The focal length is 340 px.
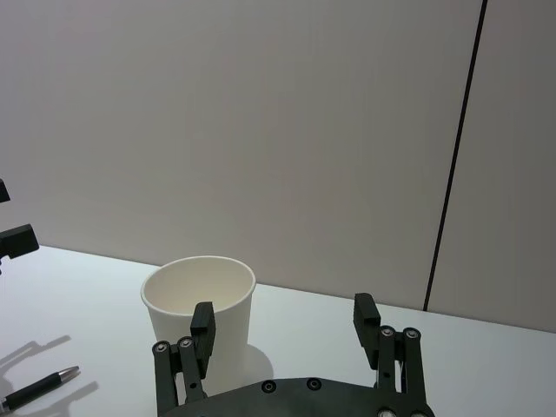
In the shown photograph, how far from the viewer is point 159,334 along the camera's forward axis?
0.825ft

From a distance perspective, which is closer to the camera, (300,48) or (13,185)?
(300,48)

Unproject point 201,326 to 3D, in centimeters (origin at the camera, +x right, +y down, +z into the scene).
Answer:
(-3.1, 5.0, 14.6)

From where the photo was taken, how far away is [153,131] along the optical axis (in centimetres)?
45.6

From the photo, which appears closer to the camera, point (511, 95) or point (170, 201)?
point (511, 95)

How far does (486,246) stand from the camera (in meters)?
0.386

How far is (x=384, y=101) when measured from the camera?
0.362 m

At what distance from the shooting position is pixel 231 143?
431mm

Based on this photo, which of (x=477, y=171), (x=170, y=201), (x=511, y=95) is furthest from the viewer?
(x=170, y=201)

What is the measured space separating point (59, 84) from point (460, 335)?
0.613 meters

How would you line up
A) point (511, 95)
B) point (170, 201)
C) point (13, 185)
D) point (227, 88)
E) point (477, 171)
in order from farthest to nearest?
point (13, 185), point (170, 201), point (227, 88), point (477, 171), point (511, 95)

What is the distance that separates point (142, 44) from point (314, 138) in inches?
9.50

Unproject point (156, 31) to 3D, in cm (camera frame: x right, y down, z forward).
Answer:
(-14.2, -21.1, 40.5)

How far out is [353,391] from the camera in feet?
0.319

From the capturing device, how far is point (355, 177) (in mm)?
401

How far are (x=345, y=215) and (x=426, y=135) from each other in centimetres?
12.9

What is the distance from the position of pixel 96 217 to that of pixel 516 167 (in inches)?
22.27

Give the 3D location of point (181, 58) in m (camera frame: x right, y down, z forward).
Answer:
(-0.113, -0.181, 0.409)

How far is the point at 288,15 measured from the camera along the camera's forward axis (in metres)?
0.358

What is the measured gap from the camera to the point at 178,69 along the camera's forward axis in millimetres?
414

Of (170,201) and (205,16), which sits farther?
(170,201)

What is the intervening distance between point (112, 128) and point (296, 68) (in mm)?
270

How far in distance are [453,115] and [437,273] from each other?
0.188 m
